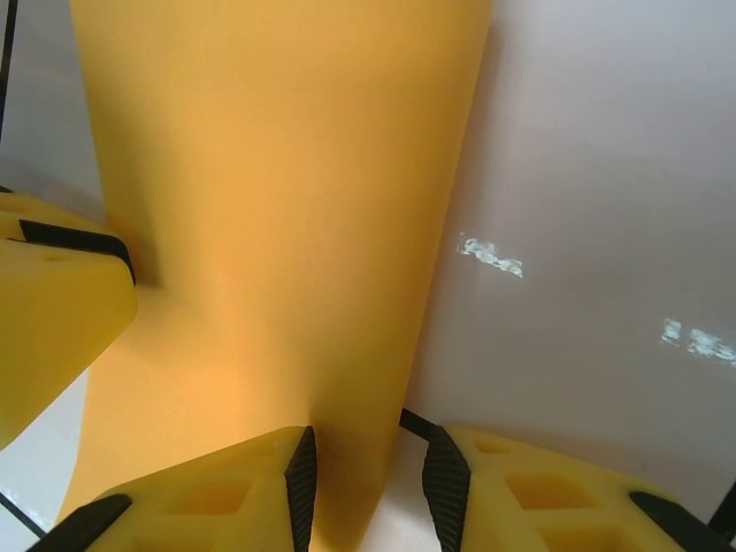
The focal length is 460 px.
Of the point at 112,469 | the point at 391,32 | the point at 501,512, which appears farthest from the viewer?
the point at 112,469

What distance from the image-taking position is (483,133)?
81 mm

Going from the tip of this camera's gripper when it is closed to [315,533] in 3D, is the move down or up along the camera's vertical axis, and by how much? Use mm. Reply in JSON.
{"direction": "down", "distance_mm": 24}

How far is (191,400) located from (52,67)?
0.321ft

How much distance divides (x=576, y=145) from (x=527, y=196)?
1.1 cm

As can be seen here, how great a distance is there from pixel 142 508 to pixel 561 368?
0.229 feet

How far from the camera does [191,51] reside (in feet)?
0.32

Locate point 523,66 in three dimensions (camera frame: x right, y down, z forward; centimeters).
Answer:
(2.7, -3.7, 7.8)

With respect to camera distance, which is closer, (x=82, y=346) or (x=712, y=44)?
(x=712, y=44)

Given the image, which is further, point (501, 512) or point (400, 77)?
point (400, 77)

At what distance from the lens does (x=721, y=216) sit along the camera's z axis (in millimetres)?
69

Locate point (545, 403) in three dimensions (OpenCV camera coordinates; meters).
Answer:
(0.032, 0.022, 0.082)

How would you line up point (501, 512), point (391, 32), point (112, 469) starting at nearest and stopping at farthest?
point (501, 512) < point (391, 32) < point (112, 469)

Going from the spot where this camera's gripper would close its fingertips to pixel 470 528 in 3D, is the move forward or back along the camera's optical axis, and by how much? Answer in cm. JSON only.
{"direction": "back", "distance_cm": 2.1}

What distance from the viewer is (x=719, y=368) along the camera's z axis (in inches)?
2.81

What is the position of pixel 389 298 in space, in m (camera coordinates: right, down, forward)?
(0.004, 0.003, 0.088)

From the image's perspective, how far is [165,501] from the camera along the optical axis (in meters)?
0.06

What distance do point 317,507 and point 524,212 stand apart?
0.08m

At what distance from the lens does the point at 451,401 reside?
0.09 metres

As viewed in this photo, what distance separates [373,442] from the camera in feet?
0.31

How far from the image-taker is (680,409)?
0.07m

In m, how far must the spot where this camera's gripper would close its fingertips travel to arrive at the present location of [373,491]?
0.01

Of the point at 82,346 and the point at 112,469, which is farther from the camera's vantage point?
the point at 112,469

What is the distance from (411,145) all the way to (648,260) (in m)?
0.04

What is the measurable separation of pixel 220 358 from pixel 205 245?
0.03 meters

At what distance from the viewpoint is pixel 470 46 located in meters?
0.08

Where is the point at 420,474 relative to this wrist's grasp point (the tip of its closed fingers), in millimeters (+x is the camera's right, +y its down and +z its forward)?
(9, 5, 0)
